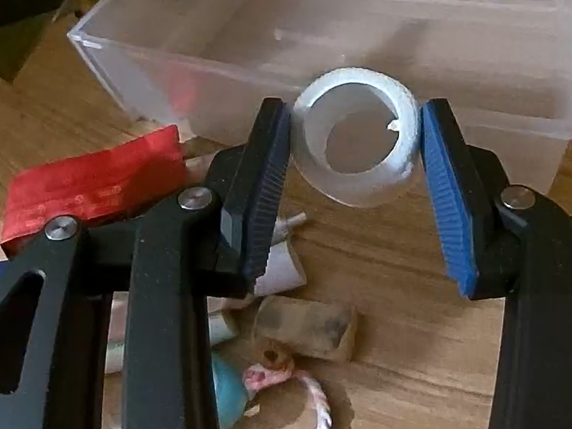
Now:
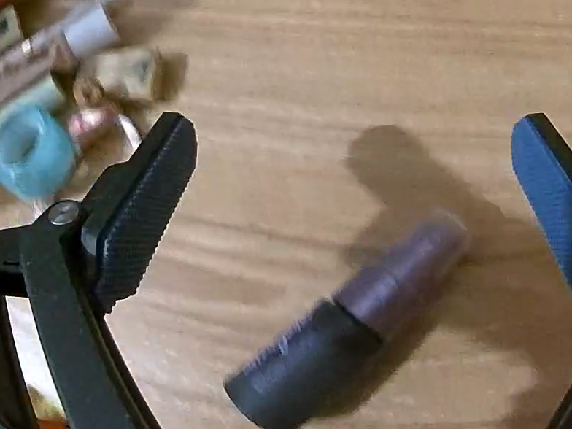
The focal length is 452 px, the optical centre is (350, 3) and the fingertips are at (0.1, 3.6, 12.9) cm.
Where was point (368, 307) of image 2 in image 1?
out of view
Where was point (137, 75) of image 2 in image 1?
[328, 336]
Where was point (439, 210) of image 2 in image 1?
out of view
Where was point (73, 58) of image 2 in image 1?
[249, 298]
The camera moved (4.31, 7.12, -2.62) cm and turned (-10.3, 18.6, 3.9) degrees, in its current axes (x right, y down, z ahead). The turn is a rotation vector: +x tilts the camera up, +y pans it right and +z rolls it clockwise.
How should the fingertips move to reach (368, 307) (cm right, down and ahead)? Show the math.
Same point in image 1: out of view, so can't triangulate
Estimated depth ~ 10.7 cm
Right of the camera ~ 0.5 cm
Down from the camera ~ 8.6 cm
Offset = (right, down, depth) - fingertips = (0.5, 8.6, 10.7) - (0.1, 3.6, 12.9) = (0.4, 5.0, -2.2) cm
Between the fingers? no
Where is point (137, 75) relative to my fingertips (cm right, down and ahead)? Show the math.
Same point in image 1: (328, 336)
Lens distortion: too large to triangulate
Estimated depth ~ 17.4 cm
Right of the camera ~ -9.0 cm
Down from the camera ~ 3.1 cm
Offset = (right, down, depth) - fingertips = (-9.0, 3.1, 17.4) - (0.1, 3.6, 12.9) = (-9.1, -0.5, 4.5) cm
Between the fingers? no
